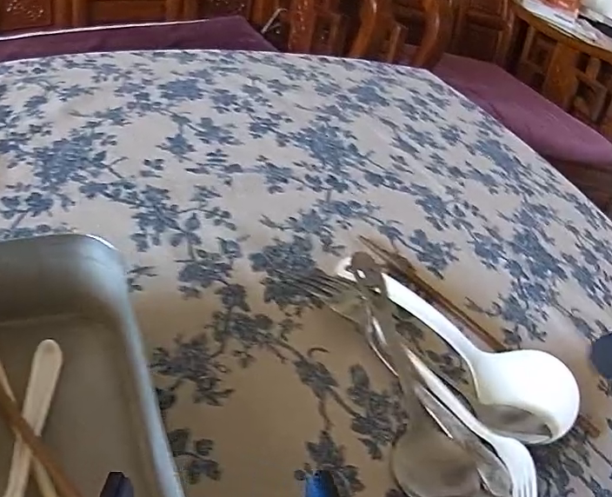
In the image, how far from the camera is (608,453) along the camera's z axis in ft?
0.911

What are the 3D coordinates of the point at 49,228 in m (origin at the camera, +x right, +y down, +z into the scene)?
(-0.168, -0.018, 0.326)

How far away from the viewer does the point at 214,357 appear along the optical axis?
269 millimetres

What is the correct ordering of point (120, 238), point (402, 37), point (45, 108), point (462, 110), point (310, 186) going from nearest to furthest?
point (120, 238) < point (310, 186) < point (45, 108) < point (462, 110) < point (402, 37)

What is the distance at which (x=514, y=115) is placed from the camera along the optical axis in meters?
1.071

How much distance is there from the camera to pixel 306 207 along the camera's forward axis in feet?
1.326

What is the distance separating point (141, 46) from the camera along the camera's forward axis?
40.08 inches

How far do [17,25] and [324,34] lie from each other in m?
0.710

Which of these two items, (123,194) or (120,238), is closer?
(120,238)

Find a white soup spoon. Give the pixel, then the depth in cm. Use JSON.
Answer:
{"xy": [510, 380], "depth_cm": 28.4}

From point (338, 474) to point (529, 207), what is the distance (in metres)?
0.384

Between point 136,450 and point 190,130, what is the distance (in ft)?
1.078

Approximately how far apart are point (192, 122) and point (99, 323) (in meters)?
0.276

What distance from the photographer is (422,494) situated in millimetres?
227

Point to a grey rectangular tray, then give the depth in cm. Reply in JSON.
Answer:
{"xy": [154, 423], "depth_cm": 17.7}

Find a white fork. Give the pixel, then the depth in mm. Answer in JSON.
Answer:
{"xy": [519, 467], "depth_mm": 238}

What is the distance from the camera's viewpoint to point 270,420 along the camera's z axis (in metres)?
0.245

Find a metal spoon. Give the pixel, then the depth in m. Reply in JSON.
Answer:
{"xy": [432, 475], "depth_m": 0.237}

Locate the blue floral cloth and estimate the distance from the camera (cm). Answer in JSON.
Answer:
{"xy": [223, 162], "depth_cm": 43.4}

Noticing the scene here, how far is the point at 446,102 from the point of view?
71.6 cm

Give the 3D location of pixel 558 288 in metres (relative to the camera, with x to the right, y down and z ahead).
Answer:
(0.208, 0.024, 0.404)

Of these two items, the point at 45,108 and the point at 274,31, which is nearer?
the point at 45,108
